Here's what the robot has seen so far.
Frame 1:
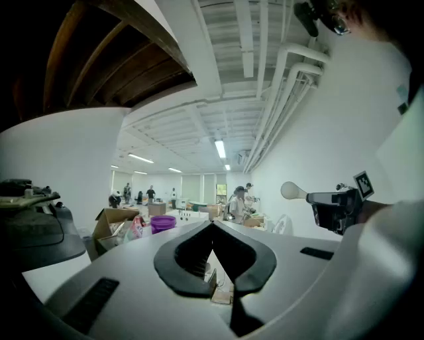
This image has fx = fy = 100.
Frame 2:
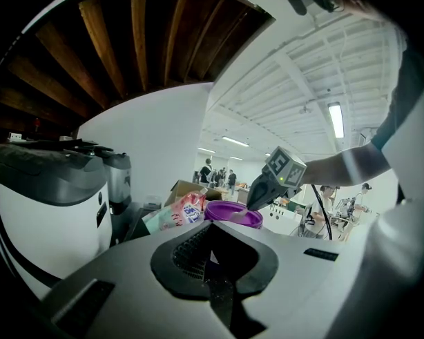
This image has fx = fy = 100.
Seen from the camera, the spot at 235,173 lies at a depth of 5.69 m.
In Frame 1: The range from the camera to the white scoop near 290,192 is 0.20 m.
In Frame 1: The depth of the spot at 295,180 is 1.38 m.
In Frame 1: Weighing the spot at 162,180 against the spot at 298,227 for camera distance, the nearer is the spot at 298,227.
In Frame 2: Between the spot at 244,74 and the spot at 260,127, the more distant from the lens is the spot at 260,127.
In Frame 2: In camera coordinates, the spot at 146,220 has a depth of 0.29 m.
